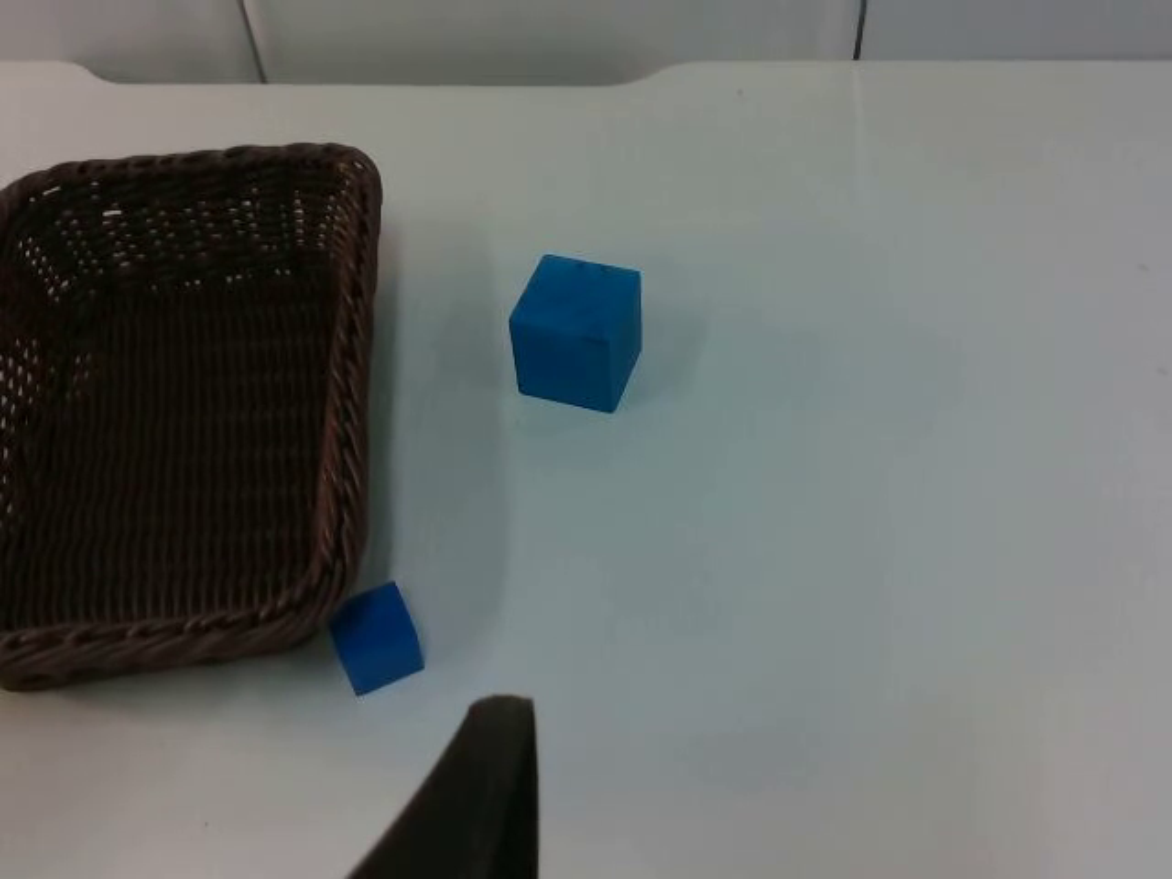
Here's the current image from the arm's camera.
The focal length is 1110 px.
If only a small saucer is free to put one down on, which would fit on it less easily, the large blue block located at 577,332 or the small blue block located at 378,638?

the large blue block

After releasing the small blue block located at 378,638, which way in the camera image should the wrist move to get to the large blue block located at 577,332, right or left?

right

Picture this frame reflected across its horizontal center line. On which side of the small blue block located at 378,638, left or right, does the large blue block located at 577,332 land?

right

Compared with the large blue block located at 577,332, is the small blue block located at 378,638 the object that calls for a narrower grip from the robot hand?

yes

